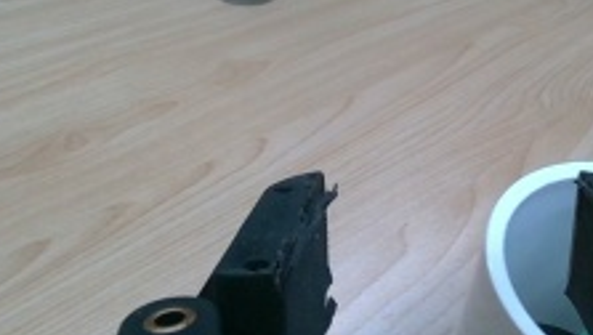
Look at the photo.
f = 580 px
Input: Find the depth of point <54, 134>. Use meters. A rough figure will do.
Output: About 0.33 m
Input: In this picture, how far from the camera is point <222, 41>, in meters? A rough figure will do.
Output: About 0.40 m
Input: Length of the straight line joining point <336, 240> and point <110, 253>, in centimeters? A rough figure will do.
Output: About 10 cm
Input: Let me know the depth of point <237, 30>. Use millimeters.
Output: About 413 mm
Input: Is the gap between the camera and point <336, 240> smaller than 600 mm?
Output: Yes
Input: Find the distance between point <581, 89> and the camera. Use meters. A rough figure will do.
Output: About 0.37 m
